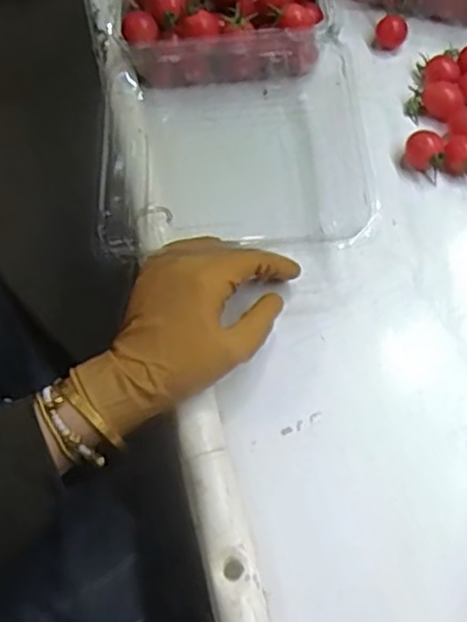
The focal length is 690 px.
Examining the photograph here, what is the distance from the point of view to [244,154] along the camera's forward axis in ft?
1.69

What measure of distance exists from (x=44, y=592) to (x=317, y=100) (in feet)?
1.22

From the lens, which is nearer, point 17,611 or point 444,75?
point 17,611

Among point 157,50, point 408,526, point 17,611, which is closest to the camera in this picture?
point 408,526

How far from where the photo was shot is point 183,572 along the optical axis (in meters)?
0.46

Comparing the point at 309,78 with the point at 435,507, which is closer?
the point at 435,507

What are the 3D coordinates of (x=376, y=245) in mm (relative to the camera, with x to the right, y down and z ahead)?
(99, -45, 465)

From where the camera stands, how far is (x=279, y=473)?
41.4 cm

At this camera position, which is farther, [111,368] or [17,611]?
[17,611]

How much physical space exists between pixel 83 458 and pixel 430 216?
0.904 ft

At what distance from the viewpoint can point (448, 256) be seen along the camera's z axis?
45.7cm

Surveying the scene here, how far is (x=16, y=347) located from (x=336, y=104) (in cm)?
47.7

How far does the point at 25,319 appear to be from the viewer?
0.86 meters

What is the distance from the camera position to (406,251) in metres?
0.46

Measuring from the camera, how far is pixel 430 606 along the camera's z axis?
37.4 cm

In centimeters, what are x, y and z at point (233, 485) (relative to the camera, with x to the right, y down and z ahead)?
(0.1, 9.5, 39.1)

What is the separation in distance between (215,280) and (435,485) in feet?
0.57

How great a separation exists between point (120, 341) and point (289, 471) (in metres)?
0.12

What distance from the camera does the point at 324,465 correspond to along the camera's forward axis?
414mm

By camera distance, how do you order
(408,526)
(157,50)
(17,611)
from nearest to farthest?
1. (408,526)
2. (17,611)
3. (157,50)

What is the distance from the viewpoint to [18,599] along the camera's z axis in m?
0.44

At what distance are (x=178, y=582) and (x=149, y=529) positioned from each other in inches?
1.53

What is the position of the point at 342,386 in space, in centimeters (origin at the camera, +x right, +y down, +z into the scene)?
(6.8, 4.7, 43.0)
